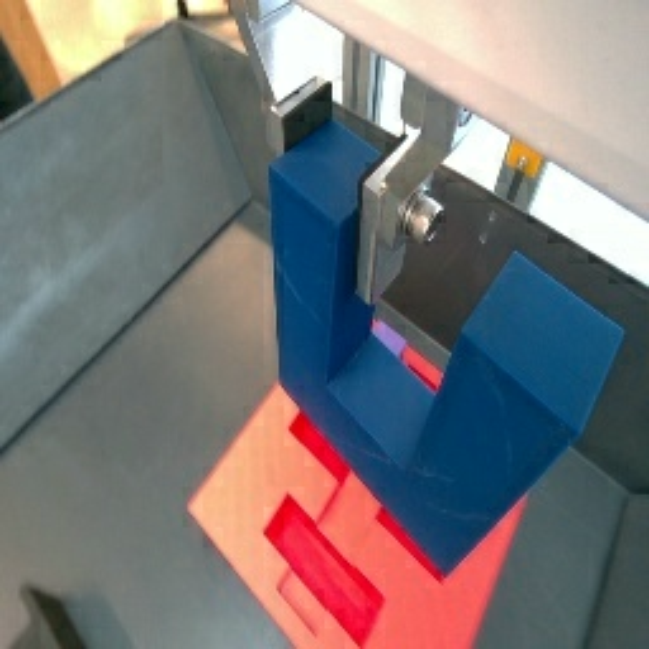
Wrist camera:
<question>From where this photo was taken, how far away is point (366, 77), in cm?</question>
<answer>Looks like 49.3cm.</answer>
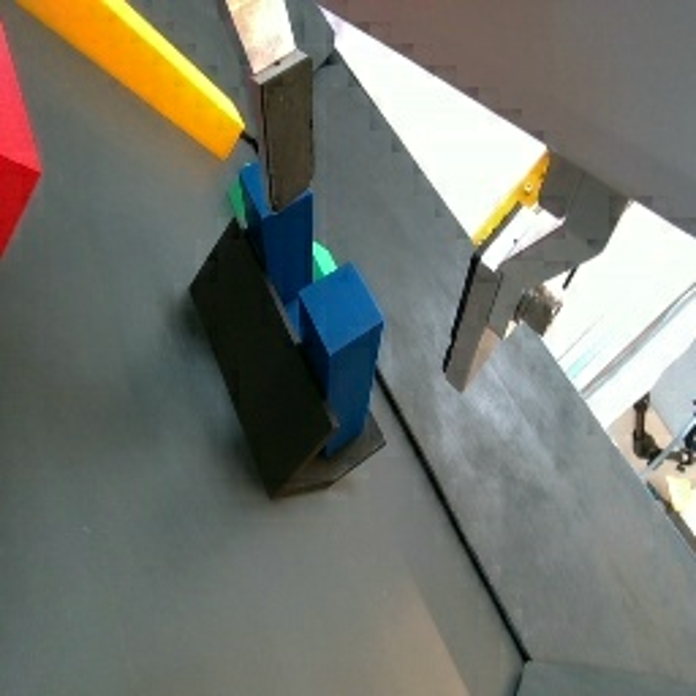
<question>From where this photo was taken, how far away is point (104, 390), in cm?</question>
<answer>Looks like 18.1cm.</answer>
